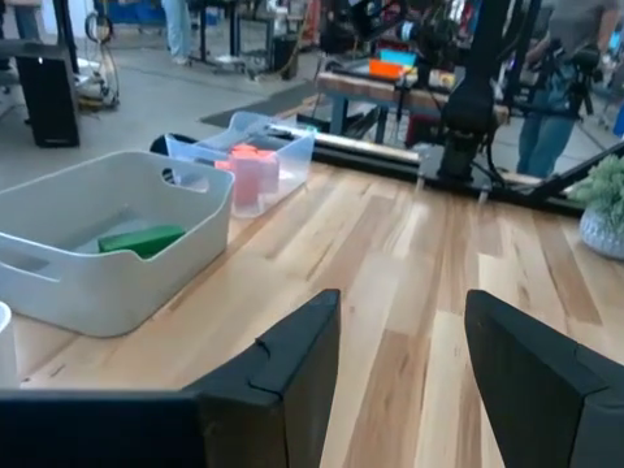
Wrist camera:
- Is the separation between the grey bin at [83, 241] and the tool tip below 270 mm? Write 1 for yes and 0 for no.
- 0
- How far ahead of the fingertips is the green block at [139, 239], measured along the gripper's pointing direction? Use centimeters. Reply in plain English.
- The forward distance from the fingertips along the gripper's pointing direction to the green block at [139, 239] is 27.2 cm.
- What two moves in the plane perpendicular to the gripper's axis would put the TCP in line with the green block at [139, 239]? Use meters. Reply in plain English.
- To line the gripper up with the green block at [139, 239] in its own frame, it should move 0.229 m to the left and 0.080 m down.
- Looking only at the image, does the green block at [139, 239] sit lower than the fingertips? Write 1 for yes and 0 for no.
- 0.
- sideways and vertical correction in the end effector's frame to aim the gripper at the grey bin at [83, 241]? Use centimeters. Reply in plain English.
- To center the grey bin at [83, 241] on the tool axis, the gripper moves 30.4 cm to the left and 9.2 cm down.
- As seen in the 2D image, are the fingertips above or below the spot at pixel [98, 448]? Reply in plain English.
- The fingertips appear above the spot at pixel [98, 448] in the 2D image.
